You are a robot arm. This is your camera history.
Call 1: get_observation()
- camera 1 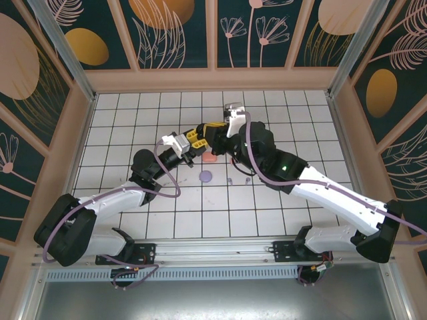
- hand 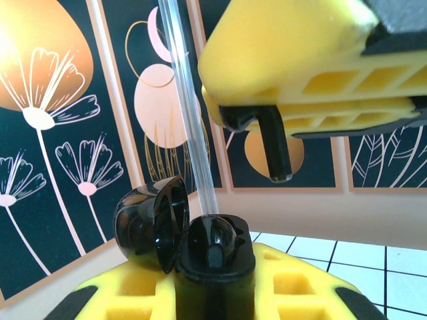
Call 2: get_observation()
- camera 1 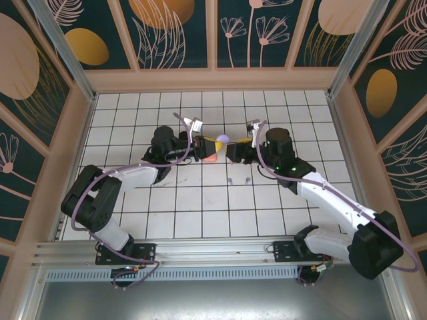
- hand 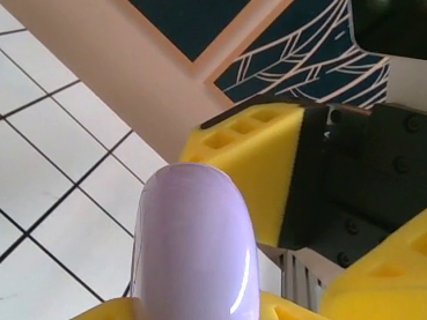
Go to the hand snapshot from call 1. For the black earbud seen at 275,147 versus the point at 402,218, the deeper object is the point at 402,218.
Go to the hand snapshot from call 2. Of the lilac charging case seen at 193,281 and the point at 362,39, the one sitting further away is the point at 362,39.
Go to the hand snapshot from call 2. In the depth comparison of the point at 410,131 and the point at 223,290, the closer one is the point at 223,290.
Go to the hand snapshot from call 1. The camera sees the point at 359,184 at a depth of 0.650 m.
